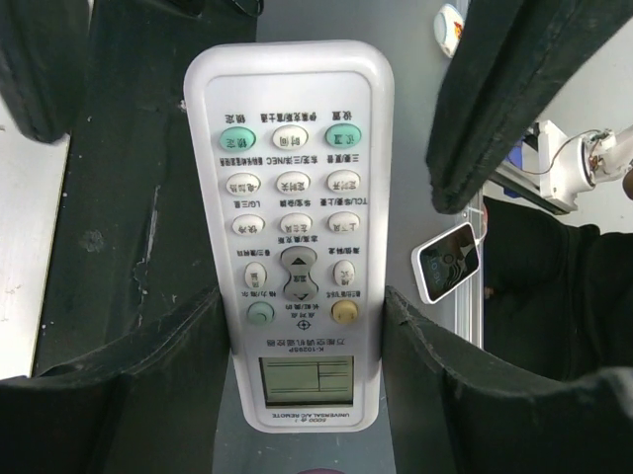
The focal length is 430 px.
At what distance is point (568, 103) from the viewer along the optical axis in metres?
2.10

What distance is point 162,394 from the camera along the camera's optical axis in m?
0.08

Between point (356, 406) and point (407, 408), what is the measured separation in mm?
56

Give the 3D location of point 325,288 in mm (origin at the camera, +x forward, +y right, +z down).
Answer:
(123, 3, 15)

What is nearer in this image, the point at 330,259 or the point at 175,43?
the point at 330,259

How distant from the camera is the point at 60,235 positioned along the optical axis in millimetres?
282

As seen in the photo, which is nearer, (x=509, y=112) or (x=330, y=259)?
(x=509, y=112)

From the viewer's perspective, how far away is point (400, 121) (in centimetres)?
55.5

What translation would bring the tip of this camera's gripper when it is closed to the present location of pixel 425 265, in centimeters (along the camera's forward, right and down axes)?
(40.6, 14.6, 1.8)

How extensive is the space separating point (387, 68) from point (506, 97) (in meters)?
0.03

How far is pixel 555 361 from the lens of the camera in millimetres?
926

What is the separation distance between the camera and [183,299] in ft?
1.10

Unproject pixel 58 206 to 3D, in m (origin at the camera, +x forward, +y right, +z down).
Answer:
(0.283, -0.170, -0.020)

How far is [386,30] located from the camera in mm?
553

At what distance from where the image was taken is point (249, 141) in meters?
0.10

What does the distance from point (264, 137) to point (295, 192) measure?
0.01 metres

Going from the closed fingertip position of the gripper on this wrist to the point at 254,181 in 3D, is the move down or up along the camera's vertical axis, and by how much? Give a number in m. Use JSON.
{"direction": "up", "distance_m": 0.033}

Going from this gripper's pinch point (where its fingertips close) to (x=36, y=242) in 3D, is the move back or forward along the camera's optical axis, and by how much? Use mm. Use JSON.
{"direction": "forward", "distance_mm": 123}

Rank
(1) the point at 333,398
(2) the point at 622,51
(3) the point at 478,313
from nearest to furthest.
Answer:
(1) the point at 333,398
(3) the point at 478,313
(2) the point at 622,51

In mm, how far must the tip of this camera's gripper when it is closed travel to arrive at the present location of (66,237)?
212

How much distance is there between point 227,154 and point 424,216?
0.50 m

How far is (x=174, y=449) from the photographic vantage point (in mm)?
89

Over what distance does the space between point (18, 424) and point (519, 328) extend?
1048 millimetres

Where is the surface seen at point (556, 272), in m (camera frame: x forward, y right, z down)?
(0.962, 0.546, 0.080)

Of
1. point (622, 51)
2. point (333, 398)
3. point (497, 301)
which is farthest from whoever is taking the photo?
point (622, 51)

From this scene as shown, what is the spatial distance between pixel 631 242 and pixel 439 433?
1051mm

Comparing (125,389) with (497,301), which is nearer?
(125,389)
